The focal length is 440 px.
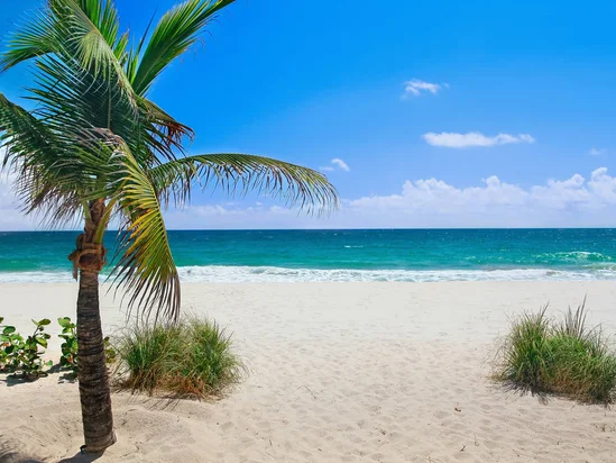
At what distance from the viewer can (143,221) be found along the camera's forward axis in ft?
8.55

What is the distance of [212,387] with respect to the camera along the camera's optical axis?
5.45m

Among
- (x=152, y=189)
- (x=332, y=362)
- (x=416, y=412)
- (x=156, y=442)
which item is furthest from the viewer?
(x=332, y=362)

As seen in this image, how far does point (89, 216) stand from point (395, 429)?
12.2 ft

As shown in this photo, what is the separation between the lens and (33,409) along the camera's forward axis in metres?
4.74

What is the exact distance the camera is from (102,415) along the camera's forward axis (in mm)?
3829

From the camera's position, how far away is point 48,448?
13.4 ft

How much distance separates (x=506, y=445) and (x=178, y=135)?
4460 mm

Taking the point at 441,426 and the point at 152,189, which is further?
the point at 441,426

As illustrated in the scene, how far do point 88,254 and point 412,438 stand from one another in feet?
11.8

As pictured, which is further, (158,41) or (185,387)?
(185,387)

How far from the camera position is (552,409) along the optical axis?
5.06 meters

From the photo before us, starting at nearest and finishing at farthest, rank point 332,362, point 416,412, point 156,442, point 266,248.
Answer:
point 156,442, point 416,412, point 332,362, point 266,248

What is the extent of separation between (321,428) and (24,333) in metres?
7.60

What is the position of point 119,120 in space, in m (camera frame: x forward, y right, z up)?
(3.47, -1.49, 0.88)

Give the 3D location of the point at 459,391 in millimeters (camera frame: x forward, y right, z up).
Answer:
(5715, 1982, -2093)

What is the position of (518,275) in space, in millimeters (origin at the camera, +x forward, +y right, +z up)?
(22192, 10724, -2258)

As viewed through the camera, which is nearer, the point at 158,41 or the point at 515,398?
the point at 158,41

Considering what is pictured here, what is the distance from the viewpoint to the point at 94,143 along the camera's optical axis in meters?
3.13

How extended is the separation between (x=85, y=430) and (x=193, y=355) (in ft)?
5.71

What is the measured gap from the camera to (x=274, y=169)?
3.94m

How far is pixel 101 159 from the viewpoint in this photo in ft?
9.89

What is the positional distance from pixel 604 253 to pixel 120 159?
49.4 meters
